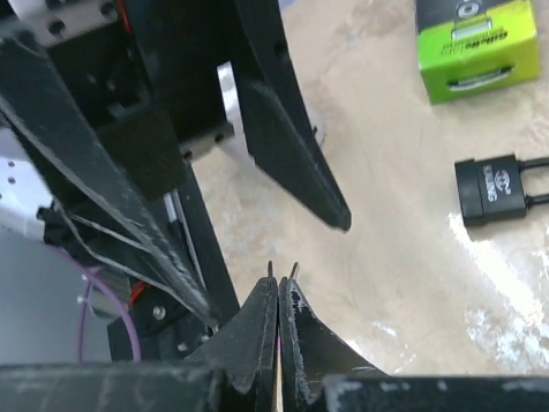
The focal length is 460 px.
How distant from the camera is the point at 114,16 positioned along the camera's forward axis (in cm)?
17.6

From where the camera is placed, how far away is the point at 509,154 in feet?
1.28

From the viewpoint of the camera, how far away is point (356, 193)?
0.45 metres

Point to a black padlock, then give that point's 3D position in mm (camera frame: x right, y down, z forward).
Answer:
(513, 188), at (187, -14, 350)

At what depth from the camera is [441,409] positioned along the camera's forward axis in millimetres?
31

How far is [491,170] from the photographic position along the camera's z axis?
36.5 centimetres

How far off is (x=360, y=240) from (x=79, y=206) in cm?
28.7

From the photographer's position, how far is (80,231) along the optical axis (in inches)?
7.81

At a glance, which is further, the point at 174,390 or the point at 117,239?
the point at 117,239

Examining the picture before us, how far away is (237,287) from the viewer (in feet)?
1.55

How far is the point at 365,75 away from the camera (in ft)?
1.72

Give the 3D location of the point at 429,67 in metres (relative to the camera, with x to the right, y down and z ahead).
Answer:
(0.141, -0.125, 0.414)

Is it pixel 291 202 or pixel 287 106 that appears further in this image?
pixel 291 202

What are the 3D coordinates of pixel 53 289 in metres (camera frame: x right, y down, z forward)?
(-0.305, 0.115, 0.624)

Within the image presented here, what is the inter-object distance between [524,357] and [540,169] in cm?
15.5

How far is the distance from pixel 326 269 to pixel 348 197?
7.7 centimetres

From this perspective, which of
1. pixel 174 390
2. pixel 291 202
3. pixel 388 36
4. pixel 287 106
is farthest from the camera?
pixel 388 36

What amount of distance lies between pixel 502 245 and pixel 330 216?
0.23 meters

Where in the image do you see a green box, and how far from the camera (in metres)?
(475, 24), 0.410 metres
